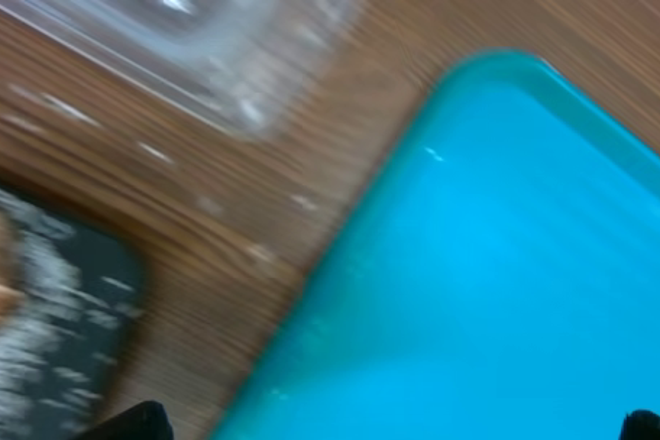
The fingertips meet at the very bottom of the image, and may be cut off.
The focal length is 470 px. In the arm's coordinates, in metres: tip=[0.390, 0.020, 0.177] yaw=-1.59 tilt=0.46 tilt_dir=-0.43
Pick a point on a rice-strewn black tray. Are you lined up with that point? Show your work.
Rice-strewn black tray: at (7, 420)
Going straight down, the gripper lands at: (334, 308)
Gap right in the picture ~ -0.166 m
Gap up in the picture ~ -0.055 m
Picture right, in the arm's axes = (cos(yaw), sin(yaw)) = (cos(-1.59), sin(-1.59)) = (-0.019, -1.000)
Picture up, in the arm's axes = (-sin(yaw), cos(yaw)) = (1.000, -0.019)
Move = gap right * picture right + gap up * picture up = -0.166 * (-0.019, -1.000) + (-0.055) * (1.000, -0.019) = (-0.052, 0.167) m
Target = tip + move = (0.390, 0.020) + (-0.052, 0.167) = (0.338, 0.187) m
Length of the move = sqrt((-0.052)**2 + 0.167**2) = 0.175 m
Lined up (within 0.02 m)? 0.175 >= 0.02, so no
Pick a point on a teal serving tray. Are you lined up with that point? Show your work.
Teal serving tray: at (542, 295)
Going straight down, the gripper lands at: (334, 308)
Gap right in the picture ~ 0.132 m
Gap up in the picture ~ 0.006 m
Picture right, in the arm's axes = (cos(yaw), sin(yaw)) = (cos(-1.59), sin(-1.59)) = (-0.019, -1.000)
Picture up, in the arm's axes = (-sin(yaw), cos(yaw)) = (1.000, -0.019)
Move = gap right * picture right + gap up * picture up = 0.132 * (-0.019, -1.000) + 0.006 * (1.000, -0.019) = (0.003, -0.132) m
Target = tip + move = (0.390, 0.020) + (0.003, -0.132) = (0.393, -0.112) m
Length of the move = sqrt(0.003**2 + (-0.132)**2) = 0.132 m
Lined up (within 0.02 m)? 0.132 >= 0.02, so no
